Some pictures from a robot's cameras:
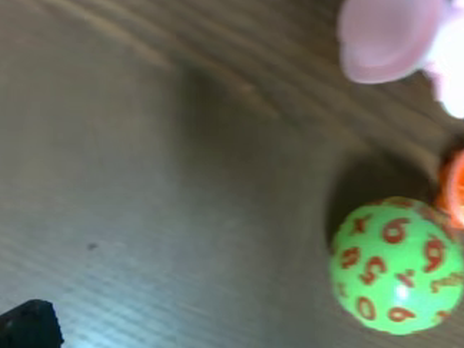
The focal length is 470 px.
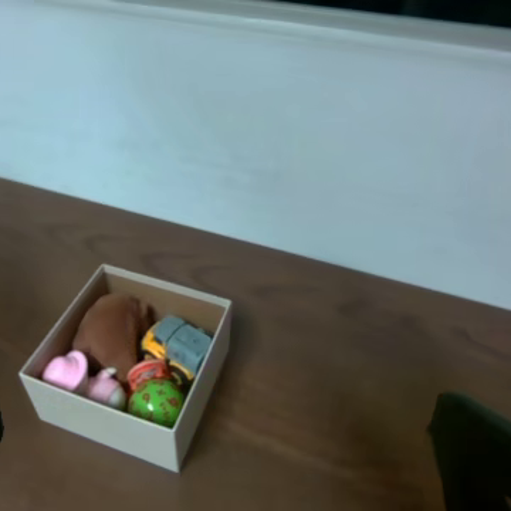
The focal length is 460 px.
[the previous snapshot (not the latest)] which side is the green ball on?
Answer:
right
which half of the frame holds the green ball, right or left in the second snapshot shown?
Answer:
left
